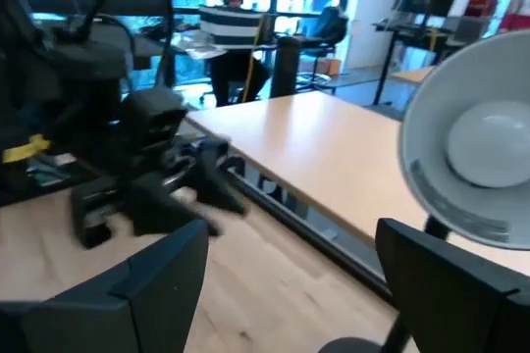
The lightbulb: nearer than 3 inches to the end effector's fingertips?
No.
